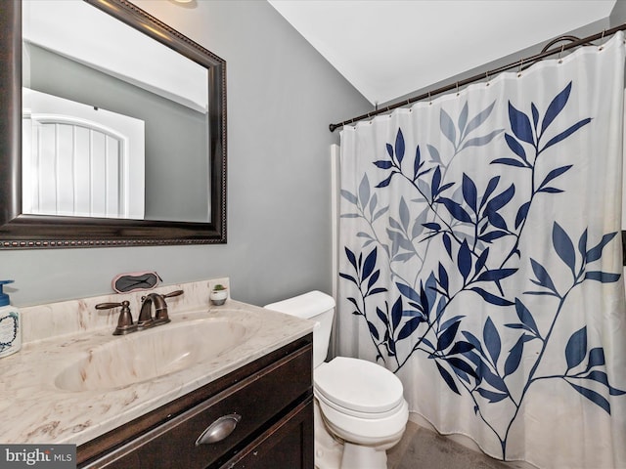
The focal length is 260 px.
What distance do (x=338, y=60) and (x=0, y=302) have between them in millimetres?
2062

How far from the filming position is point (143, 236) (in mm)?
921

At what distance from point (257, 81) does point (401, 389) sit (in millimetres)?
1661

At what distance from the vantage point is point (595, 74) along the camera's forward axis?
3.59 ft

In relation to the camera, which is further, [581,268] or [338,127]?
[338,127]

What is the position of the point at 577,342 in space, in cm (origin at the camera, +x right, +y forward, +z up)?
(116, 113, -47)

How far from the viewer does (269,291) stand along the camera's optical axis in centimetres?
138

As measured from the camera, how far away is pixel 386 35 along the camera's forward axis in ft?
5.31

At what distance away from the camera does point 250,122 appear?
4.24 feet

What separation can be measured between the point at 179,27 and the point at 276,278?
3.90 feet

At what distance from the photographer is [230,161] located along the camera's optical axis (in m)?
1.20

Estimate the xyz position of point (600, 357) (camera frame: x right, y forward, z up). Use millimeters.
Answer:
(1212, 1088, -518)

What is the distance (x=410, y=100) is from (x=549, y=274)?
46.2 inches

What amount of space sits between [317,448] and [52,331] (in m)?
1.32

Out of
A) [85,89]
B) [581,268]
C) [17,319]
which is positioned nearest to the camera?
[17,319]

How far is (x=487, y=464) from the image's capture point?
1.31 metres

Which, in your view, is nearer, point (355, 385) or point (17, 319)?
point (17, 319)

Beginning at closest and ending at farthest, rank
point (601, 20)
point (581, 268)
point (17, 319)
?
point (17, 319) < point (581, 268) < point (601, 20)

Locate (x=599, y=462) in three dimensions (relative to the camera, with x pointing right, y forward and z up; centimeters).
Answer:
(121, 109, -97)

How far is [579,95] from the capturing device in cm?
113

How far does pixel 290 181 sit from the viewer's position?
1522mm

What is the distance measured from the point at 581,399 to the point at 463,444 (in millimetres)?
636
